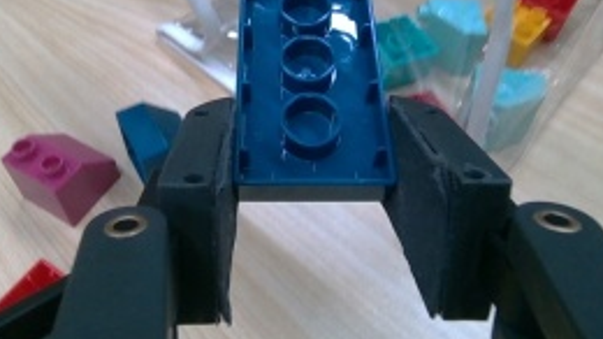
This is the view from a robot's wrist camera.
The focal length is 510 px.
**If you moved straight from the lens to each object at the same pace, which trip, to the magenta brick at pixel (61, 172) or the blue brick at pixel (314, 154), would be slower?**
the magenta brick

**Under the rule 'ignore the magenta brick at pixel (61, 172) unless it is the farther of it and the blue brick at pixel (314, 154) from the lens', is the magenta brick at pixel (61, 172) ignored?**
no

